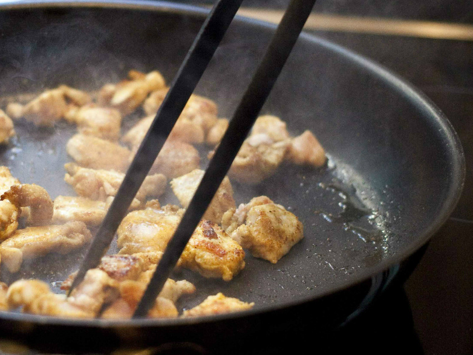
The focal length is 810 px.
Please report the distance between the lens and the metal chopstick at (246, 108). Use centimeters. Digits only.
25.9
need distance the chopped meat piece at (109, 183) to the metal chopstick at (246, 108)
Use centimeters. Digits only.
10.2
Tell me the distance from the viewpoint to the chopped meat piece at (109, 183). Use centimeters. Digits only.
34.7
camera to pixel (340, 88) distance pls
Use centimeters. Digits only.
38.3
